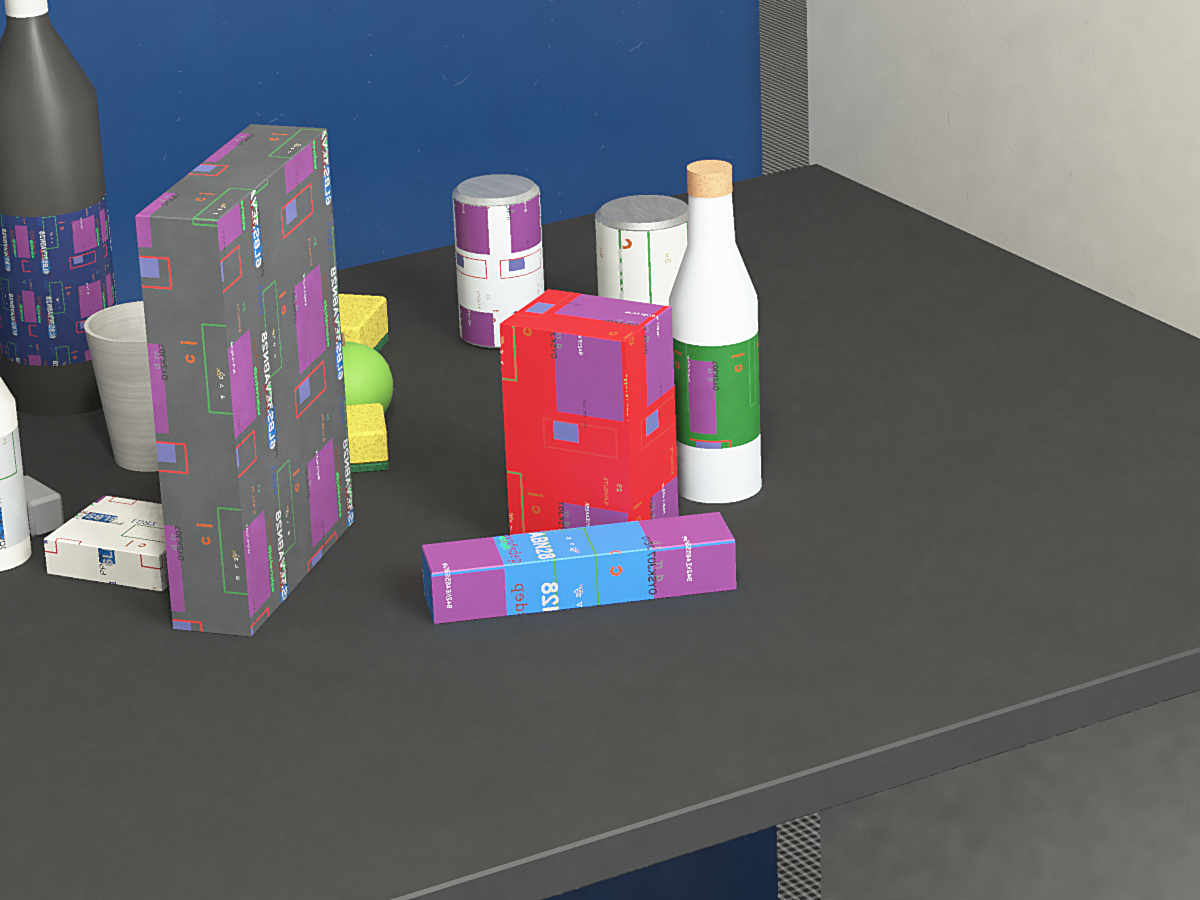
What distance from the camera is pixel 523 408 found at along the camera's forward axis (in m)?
2.35

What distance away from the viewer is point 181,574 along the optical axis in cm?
228.5

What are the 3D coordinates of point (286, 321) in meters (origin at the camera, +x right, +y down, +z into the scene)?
(-0.201, -0.082, 2.303)

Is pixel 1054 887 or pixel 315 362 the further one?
pixel 1054 887

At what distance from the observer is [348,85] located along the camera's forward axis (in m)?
3.02

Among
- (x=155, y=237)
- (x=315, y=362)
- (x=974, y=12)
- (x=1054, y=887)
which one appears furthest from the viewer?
(x=1054, y=887)

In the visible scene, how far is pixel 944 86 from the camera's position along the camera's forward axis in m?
2.94

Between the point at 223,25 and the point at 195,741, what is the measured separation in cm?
94.3

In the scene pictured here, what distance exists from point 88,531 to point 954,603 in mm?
574

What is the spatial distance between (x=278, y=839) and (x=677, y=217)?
0.79 meters

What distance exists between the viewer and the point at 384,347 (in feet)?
9.05

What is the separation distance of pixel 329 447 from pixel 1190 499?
58.1cm

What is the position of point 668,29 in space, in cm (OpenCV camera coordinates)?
(6.0, -36.9, 315.9)

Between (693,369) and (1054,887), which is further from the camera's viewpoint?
(1054,887)

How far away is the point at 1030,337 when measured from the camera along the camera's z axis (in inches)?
107.34

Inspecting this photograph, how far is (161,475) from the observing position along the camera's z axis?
2261 mm

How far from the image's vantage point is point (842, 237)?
2954mm

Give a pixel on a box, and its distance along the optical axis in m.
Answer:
[112,545], 2.365 m
